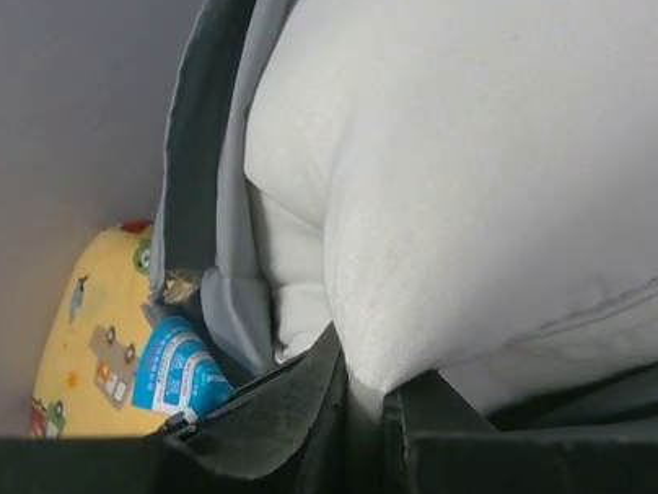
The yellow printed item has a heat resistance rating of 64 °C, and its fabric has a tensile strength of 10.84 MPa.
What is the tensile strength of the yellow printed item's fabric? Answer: 10.84 MPa
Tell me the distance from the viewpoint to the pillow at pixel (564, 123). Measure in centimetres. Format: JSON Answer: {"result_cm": 12.1}
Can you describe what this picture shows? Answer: A dark gripper is pinching pale fabric on a puffy, cushion-like item, with grey cloth, a blue label and a yellow cartoon-print item beside it.
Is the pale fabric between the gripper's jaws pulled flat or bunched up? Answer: It is bunched up between the jaws.
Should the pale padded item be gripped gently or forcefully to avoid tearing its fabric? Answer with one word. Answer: Gently
